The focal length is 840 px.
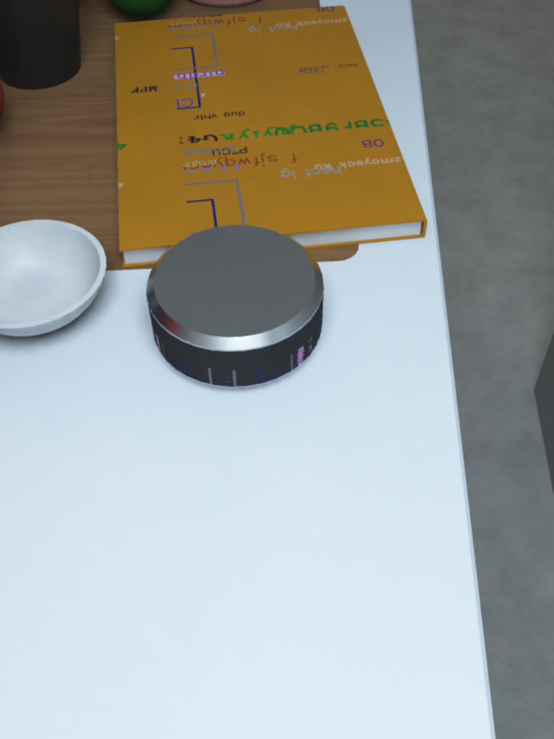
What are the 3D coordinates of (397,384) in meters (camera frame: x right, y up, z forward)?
(0.057, -0.007, 0.402)

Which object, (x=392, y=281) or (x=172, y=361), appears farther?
(x=392, y=281)

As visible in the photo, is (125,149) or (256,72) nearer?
(125,149)

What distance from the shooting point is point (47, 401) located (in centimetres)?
39.8

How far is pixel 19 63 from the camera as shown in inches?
21.78

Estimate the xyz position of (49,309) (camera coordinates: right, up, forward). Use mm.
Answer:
(-117, 30, 431)

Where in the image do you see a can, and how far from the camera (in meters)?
[236, 305], 0.388 meters

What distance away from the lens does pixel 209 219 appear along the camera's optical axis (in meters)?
0.461

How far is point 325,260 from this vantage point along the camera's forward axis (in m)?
0.458

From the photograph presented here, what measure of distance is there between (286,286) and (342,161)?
5.25 inches

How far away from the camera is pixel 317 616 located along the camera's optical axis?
1.074 feet

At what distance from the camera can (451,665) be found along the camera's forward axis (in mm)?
314

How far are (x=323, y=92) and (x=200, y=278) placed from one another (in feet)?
0.679

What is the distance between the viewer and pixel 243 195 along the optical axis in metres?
0.475

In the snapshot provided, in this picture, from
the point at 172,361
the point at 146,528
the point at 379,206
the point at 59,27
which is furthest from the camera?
the point at 59,27

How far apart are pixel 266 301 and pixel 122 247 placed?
0.102 metres

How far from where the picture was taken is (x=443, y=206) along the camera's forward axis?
151.4 centimetres

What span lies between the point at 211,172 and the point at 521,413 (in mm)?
840
